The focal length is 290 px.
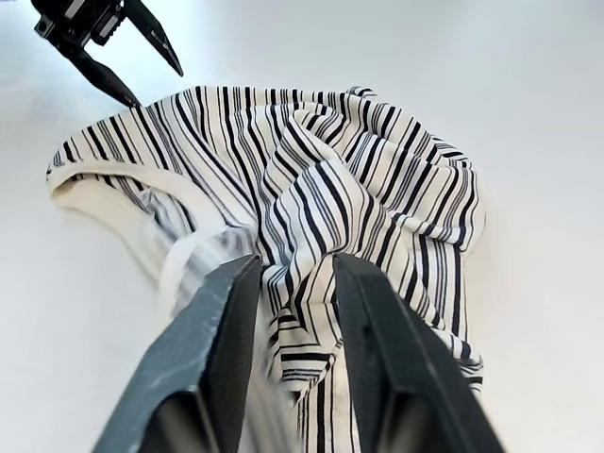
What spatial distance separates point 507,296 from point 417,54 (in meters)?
0.285

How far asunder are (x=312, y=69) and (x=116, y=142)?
20.6cm

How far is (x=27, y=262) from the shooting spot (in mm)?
189

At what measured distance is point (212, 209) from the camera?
19.8 cm

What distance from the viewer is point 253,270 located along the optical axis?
0.089m

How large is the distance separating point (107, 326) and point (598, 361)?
0.933 feet

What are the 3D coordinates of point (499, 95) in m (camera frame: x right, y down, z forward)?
(0.199, -0.147, 0.286)

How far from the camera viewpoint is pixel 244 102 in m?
0.247

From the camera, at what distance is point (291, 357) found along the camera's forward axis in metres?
0.150

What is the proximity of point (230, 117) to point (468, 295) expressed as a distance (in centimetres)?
22.2

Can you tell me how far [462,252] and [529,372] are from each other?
0.248ft

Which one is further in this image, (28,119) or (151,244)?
(28,119)

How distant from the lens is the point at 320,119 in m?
0.233

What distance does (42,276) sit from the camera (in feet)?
0.603

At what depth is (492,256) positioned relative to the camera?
0.194m

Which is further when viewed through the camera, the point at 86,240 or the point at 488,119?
the point at 488,119

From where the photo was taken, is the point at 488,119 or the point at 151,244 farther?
the point at 488,119

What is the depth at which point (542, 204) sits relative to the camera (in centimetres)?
21.7

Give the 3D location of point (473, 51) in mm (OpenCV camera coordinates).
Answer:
(199, -221, 329)

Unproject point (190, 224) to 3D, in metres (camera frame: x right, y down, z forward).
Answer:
(-0.074, -0.013, 0.191)
